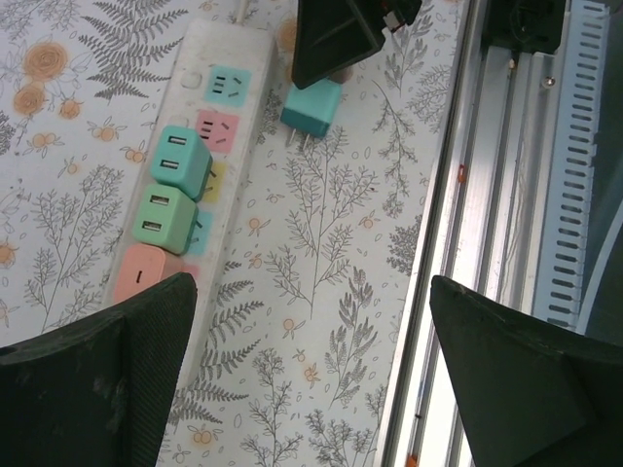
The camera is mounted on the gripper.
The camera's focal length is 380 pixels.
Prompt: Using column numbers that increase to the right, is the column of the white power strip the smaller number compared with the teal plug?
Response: yes

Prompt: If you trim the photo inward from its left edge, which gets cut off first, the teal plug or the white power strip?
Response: the white power strip

